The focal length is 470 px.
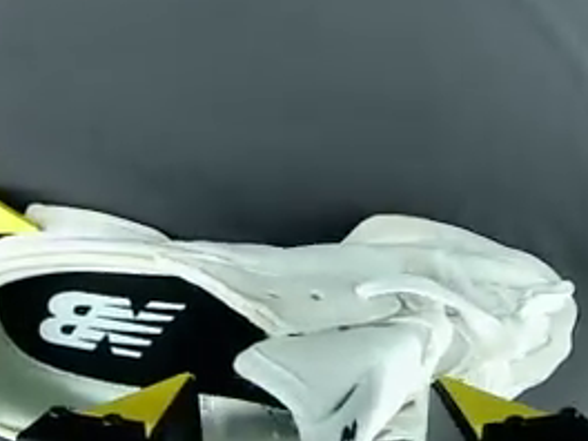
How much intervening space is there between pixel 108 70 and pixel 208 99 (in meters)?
0.05

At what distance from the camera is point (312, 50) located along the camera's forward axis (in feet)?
0.74

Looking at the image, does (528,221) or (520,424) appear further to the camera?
(528,221)

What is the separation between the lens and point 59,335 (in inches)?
6.71

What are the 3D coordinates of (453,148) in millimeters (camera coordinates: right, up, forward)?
(87, 40, 245)

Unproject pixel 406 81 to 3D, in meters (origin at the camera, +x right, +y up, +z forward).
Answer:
(0.060, 0.074, 0.237)

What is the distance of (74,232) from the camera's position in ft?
0.65

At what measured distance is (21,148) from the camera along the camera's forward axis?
199 mm

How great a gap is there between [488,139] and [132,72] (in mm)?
196

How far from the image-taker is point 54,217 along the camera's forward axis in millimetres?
200

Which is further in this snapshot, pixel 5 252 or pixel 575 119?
pixel 575 119

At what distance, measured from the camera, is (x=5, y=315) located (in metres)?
0.16

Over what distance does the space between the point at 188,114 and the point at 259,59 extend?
44 millimetres

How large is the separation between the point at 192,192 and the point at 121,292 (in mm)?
67

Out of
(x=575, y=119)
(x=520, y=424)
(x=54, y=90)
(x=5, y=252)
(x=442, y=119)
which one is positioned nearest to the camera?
(x=520, y=424)

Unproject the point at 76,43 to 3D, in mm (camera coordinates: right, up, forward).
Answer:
(-108, 86, 201)

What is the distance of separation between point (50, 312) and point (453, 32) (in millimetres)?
248

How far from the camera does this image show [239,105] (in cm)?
22.0

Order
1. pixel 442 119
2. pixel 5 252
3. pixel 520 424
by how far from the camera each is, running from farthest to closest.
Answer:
pixel 442 119 → pixel 5 252 → pixel 520 424

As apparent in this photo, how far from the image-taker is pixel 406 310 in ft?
0.50

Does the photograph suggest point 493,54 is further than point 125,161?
Yes

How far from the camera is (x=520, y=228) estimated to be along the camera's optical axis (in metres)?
0.26

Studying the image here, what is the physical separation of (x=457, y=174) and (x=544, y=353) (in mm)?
107
